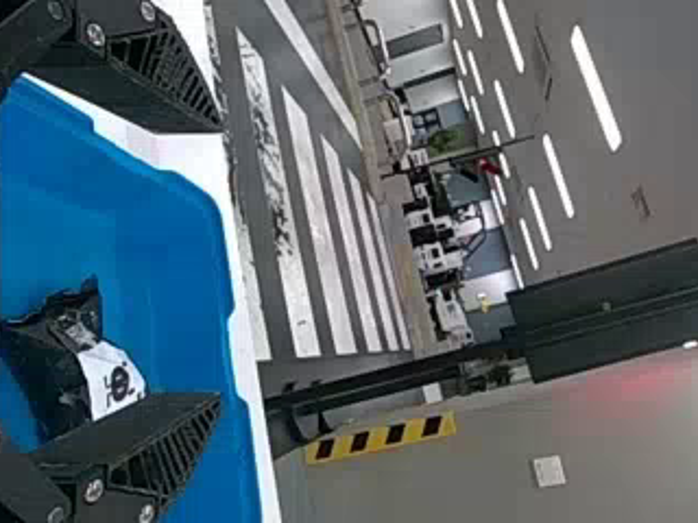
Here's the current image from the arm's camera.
Measured from the camera, pixel (692, 184) is ten feet away.
The straight-line distance between pixel (245, 40) and pixel (110, 219) is eleven feet.
The estimated depth of pixel (245, 40) from the camera is eleven feet.
The z-distance from the camera to pixel (607, 458) is seven feet.
The distance separating pixel (443, 92) and pixel (186, 219) is roughly thirty feet.
Measured from the camera, the closer of pixel (443, 92) and pixel (186, 219) is pixel (186, 219).
